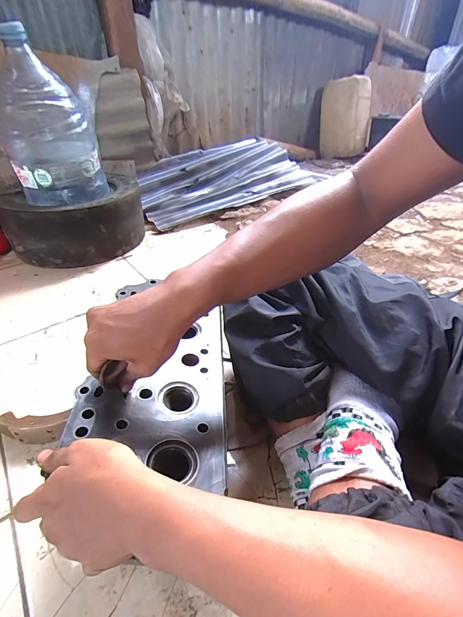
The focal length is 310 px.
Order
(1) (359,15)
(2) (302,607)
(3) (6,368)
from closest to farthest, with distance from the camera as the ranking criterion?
(2) (302,607) < (3) (6,368) < (1) (359,15)

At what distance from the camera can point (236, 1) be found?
56.33 inches

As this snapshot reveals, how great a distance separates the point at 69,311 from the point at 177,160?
97.9 cm

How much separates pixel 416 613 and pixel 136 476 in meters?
0.164

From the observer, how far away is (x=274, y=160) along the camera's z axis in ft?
5.206

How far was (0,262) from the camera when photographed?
95.1 centimetres

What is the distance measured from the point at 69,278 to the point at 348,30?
215.8 cm

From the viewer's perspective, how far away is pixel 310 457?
1.195ft

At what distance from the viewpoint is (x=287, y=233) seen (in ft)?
1.089

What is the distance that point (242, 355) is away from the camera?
412 mm

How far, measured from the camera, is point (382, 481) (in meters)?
0.282

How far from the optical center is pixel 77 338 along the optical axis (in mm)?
675

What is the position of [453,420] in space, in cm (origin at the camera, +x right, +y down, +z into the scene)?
(24.2, 12.6, 34.3)

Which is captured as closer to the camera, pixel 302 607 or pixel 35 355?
pixel 302 607

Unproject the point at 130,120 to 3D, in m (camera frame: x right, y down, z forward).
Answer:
(-0.408, -0.740, 1.294)

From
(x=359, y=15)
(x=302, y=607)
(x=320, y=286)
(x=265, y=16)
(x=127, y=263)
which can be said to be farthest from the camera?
(x=359, y=15)

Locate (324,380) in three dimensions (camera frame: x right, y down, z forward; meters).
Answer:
(0.114, 0.092, 0.387)

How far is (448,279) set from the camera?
81.7 cm

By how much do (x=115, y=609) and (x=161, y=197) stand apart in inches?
51.89

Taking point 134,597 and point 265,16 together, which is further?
point 265,16

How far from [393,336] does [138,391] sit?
12.99 inches

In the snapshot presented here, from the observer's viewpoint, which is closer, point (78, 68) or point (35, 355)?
point (35, 355)

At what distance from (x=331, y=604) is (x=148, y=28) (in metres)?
1.629
